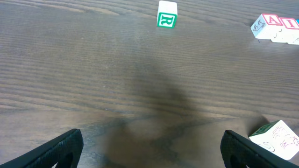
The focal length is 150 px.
Query: What is the depth gap between the gripper fingertips and the white block near x=276, y=137, along the approach direction only?
A: 6.7 cm
B: 4.7 cm
C: 3.3 cm
D: 9.5 cm
Result: B
Query: distance left right from fingers to the white block near x=276, y=137?
A: 13.4 cm to the left
B: 13.4 cm to the right
Result: B
Query: Estimate the vertical offset, in the end effector's frame, from the end-effector axis to the white block near x=276, y=137.
A: 4.8 cm up
B: 4.8 cm down
Result: B
